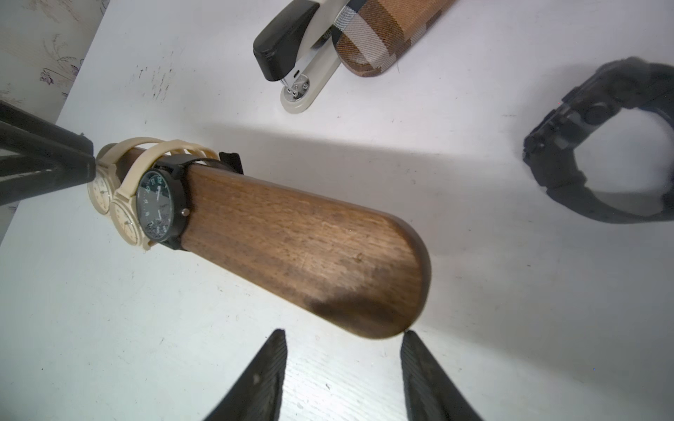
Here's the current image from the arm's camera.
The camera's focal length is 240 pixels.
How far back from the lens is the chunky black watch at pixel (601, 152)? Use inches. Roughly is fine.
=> 6
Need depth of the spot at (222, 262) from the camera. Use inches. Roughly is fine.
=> 5
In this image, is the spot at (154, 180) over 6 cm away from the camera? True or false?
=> true
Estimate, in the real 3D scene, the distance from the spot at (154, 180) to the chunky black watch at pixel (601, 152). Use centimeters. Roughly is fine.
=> 27
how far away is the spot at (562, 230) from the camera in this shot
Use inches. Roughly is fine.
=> 6
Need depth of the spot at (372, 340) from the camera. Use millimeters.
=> 166
